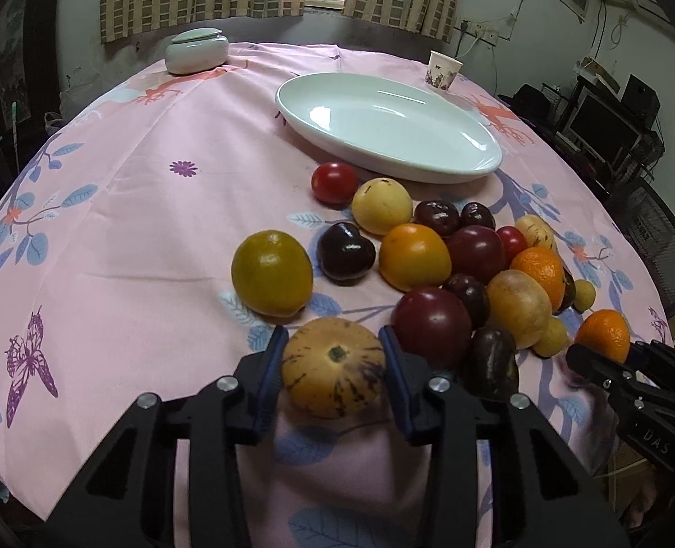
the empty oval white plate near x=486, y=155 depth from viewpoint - 25.5 centimetres
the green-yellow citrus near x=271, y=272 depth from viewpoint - 11.6 centimetres
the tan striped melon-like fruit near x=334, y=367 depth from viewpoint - 9.1 centimetres
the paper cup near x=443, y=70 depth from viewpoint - 41.5 centimetres
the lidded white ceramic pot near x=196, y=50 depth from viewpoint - 34.2 centimetres
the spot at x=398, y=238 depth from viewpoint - 14.4 centimetres
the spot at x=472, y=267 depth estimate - 14.8 centimetres
